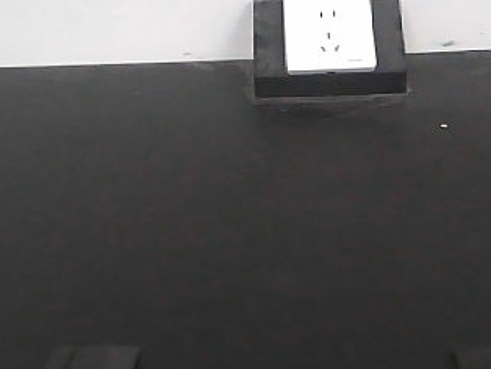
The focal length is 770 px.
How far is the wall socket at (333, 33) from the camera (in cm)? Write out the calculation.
Real span ≈ 8.4 cm
Endpoints: (285, 35), (373, 32)
Apparent span = √((373 − 285)² + (35 − 32)²) = 88 px
Depth = focal length × real span / apparent span = 770 × 8.4 / 88 = 73.5 cm
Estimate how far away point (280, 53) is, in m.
0.74
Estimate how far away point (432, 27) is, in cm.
79.4
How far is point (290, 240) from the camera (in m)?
0.56
